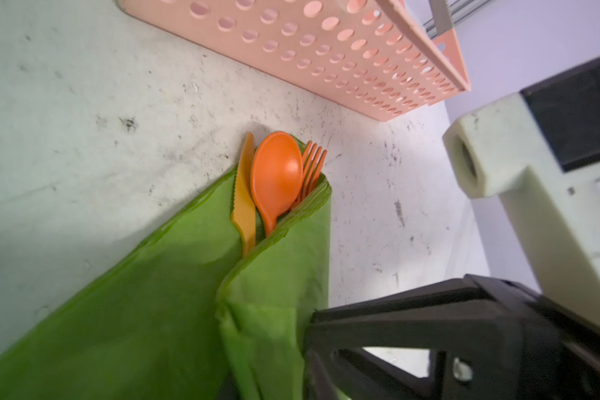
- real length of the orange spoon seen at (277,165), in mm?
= 46
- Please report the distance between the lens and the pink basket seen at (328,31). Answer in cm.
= 14.9
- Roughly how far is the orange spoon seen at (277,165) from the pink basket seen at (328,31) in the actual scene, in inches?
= 2.9
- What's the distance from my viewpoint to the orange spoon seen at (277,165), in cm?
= 15.3
